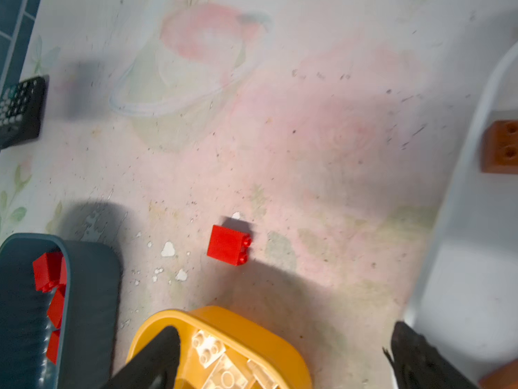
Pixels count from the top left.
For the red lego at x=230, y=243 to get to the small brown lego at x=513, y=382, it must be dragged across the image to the right.
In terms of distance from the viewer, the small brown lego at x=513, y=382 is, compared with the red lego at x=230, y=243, closer.
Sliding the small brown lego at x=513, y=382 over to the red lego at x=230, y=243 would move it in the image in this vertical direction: up.
